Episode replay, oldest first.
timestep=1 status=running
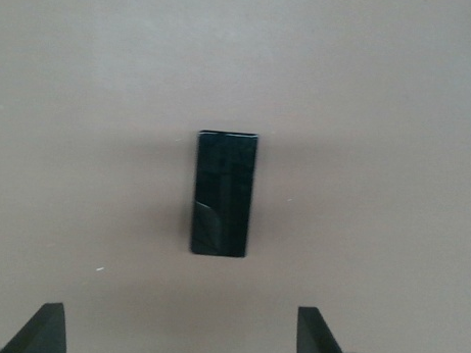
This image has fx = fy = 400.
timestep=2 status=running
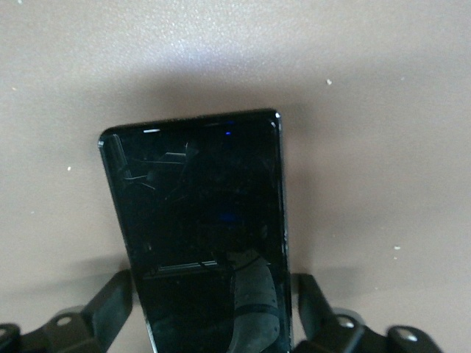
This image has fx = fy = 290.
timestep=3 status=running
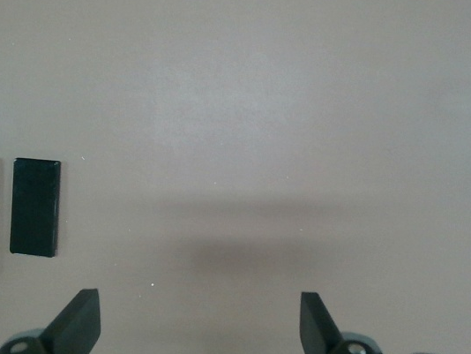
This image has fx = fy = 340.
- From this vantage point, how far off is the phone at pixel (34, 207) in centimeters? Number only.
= 53.5
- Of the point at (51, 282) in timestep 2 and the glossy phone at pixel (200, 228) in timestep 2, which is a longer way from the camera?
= point at (51, 282) in timestep 2
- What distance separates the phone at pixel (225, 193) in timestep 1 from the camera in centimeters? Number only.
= 48.6
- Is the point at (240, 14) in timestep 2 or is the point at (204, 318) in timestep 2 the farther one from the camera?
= point at (204, 318) in timestep 2
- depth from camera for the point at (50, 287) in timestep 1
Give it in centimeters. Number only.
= 50.3
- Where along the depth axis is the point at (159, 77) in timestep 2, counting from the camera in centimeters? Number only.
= 10.9
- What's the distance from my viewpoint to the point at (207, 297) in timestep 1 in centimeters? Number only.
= 52.2
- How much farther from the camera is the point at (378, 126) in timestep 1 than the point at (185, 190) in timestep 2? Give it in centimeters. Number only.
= 37.7
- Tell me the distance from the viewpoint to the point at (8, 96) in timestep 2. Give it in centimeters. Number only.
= 11.1
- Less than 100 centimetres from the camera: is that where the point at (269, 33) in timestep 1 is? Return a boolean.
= True
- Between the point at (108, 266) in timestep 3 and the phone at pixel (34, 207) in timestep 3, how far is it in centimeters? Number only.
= 15.1
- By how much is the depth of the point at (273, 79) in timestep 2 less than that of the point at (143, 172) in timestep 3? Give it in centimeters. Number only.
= 43.0
